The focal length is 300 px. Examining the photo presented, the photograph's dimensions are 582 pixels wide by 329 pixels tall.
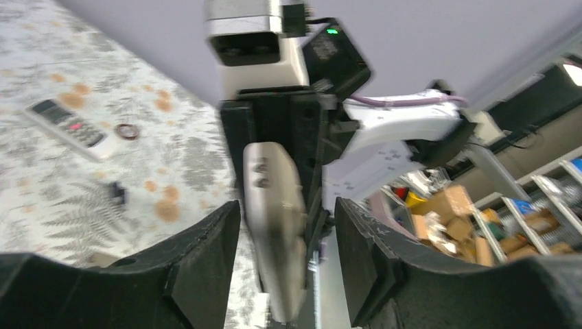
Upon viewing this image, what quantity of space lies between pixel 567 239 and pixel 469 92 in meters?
3.582

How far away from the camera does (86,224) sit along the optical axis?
424 millimetres

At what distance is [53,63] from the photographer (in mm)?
550

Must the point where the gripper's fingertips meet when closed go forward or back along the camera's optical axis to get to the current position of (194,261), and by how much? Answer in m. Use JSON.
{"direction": "back", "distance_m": 0.070}

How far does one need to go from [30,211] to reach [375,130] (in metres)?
0.464

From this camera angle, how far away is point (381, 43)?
70.6 cm

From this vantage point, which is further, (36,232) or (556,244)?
(556,244)

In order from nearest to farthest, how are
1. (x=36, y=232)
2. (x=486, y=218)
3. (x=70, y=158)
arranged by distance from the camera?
(x=36, y=232) < (x=70, y=158) < (x=486, y=218)

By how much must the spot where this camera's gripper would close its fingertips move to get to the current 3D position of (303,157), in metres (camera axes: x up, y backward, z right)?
(0.025, -0.047, 0.009)

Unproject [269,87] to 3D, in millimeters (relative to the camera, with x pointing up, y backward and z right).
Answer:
(54, -200, -16)

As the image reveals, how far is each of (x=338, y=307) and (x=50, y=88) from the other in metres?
0.711

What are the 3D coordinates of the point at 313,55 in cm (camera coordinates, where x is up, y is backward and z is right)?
(9.9, -25.9, 1.8)

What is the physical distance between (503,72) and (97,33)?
0.996 metres

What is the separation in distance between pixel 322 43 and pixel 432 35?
571 millimetres

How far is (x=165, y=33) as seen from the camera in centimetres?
70.8

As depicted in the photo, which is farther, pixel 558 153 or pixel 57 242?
pixel 558 153

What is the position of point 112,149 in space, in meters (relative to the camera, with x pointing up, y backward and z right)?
(0.032, -0.509, -0.313)

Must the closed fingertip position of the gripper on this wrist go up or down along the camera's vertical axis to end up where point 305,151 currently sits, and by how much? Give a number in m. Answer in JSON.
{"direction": "up", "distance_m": 0.030}

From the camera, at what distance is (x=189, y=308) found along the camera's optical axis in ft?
0.249

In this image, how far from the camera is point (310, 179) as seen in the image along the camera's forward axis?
0.643ft

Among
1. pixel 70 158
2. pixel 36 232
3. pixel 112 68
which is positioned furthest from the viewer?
pixel 112 68

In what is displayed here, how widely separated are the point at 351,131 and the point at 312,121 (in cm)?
15.5

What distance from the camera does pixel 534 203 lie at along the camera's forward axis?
11.372ft

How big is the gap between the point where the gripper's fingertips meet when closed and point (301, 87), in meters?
0.090

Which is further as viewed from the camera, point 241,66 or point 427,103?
point 427,103

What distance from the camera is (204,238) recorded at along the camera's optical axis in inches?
3.58

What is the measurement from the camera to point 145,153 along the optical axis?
0.567m
